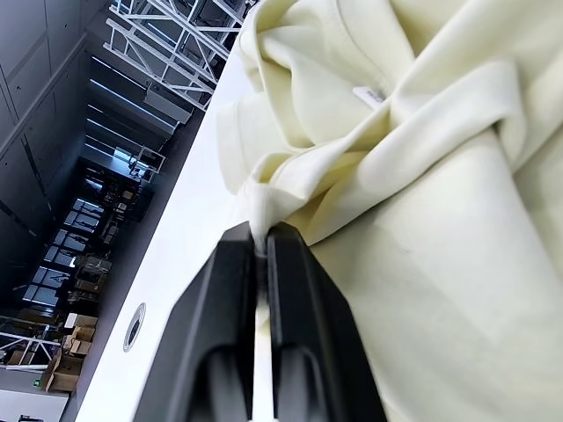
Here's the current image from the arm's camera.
The surface at (280, 59) appears at a camera distance of 5.1 in.
The surface at (289, 114) appears at a camera distance of 5.1 in.
The surface at (283, 157) appears at a camera distance of 4.3 in.
The surface at (288, 192) appears at a camera distance of 3.3 in.
